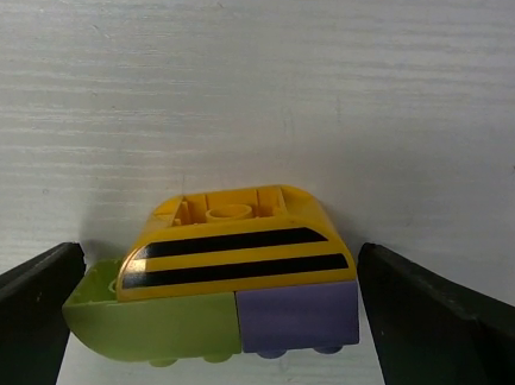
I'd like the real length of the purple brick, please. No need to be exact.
Roughly 0.03 metres
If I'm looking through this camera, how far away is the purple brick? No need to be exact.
Roughly 0.12 metres
